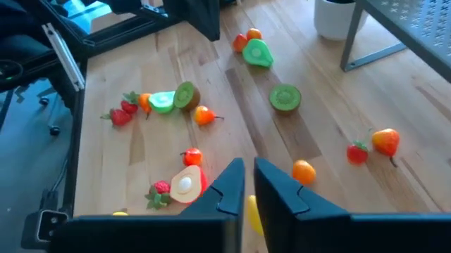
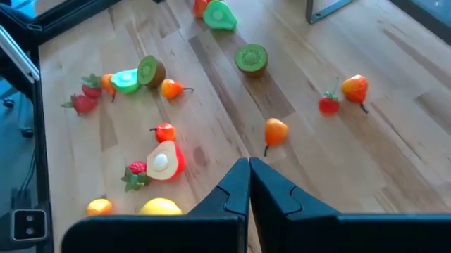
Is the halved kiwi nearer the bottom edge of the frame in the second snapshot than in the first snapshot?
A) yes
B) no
B) no
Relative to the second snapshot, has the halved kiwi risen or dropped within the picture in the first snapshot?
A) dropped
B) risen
A) dropped
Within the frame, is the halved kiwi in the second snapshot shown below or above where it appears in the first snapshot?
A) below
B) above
B) above
